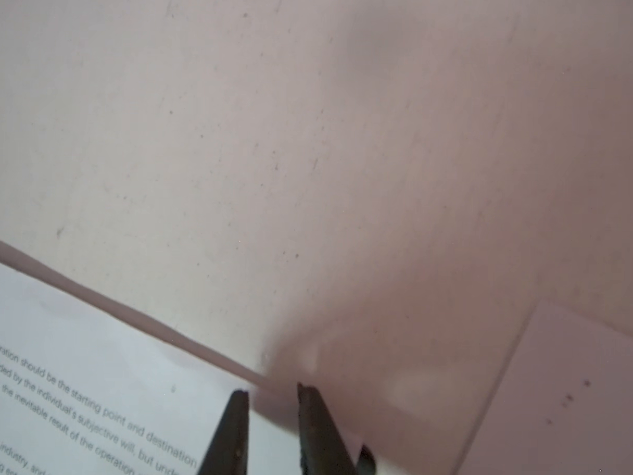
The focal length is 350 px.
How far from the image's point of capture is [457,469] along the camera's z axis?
97 millimetres

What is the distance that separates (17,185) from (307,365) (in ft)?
0.377

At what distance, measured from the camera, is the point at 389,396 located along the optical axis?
0.321ft

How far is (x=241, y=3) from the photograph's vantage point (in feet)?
0.305

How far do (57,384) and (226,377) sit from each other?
6.3cm

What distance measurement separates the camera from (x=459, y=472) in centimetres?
9.7

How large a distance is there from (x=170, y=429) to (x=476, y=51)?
5.16 inches

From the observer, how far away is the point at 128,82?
0.100 metres

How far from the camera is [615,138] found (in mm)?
85

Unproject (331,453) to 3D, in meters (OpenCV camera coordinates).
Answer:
(0.002, 0.040, 0.073)

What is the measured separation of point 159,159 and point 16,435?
0.361 feet

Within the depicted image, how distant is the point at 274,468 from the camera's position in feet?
0.343

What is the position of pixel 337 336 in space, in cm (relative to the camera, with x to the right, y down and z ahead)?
(0.5, 2.5, 9.8)

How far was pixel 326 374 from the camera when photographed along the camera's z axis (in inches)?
3.93

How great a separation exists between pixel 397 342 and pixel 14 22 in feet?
0.521

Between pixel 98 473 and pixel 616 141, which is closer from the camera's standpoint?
pixel 616 141

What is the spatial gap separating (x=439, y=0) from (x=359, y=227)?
0.184ft

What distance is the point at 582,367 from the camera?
3.55 inches

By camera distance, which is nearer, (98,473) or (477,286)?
(477,286)

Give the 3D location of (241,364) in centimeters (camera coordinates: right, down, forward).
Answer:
(-2.3, 3.5, 10.3)

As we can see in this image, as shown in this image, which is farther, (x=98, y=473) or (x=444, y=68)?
(x=98, y=473)
